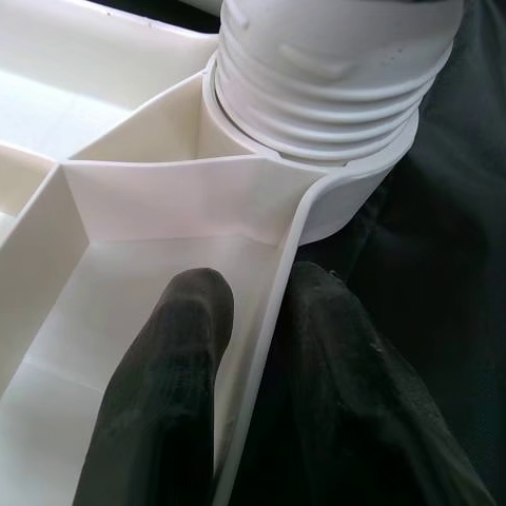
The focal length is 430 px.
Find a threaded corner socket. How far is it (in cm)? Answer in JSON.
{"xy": [334, 95], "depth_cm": 8.4}
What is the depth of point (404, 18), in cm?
7.1
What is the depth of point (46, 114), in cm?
17.1
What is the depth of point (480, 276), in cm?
12.9
